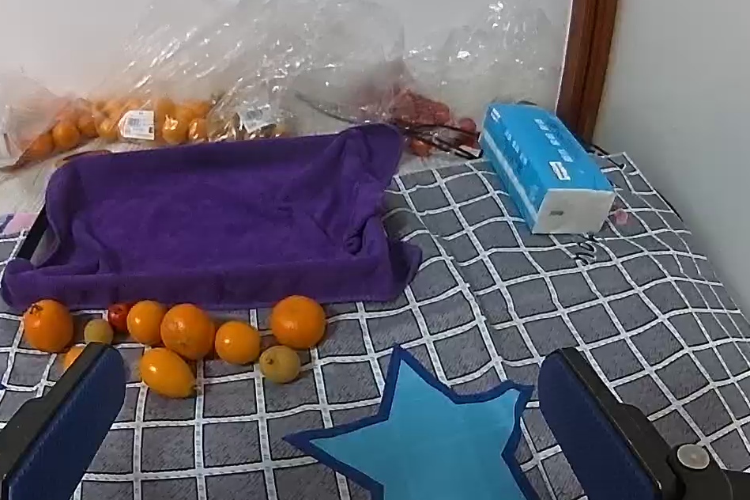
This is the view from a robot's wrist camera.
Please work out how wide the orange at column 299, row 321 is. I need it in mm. about 40 mm
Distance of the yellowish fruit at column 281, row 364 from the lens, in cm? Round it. about 32 cm
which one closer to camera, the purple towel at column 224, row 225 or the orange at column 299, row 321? the orange
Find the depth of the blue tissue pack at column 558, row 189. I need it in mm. about 400 mm
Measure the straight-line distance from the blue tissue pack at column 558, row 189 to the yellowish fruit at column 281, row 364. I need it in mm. about 278 mm
